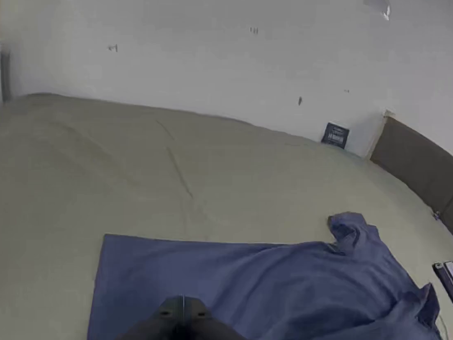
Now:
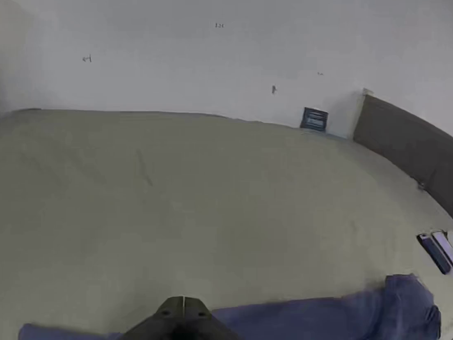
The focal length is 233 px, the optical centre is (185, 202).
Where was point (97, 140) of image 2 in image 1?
[122, 135]
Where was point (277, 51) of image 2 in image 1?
[306, 63]
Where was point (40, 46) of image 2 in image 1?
[64, 29]
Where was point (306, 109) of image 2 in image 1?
[329, 125]
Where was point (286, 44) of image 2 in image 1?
[316, 56]
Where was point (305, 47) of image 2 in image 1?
[335, 62]
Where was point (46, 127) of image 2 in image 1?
[64, 115]
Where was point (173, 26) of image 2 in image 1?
[206, 25]
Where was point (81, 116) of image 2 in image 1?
[101, 107]
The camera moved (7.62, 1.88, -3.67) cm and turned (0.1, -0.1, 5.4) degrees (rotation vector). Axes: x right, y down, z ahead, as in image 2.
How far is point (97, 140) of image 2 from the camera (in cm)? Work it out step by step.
In image 1: (122, 135)
Lens distortion: too large to triangulate
Estimated depth ≈ 68.9 cm
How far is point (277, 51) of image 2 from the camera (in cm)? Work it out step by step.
In image 1: (306, 63)
Lens distortion: too large to triangulate
Estimated depth ≈ 97.9 cm
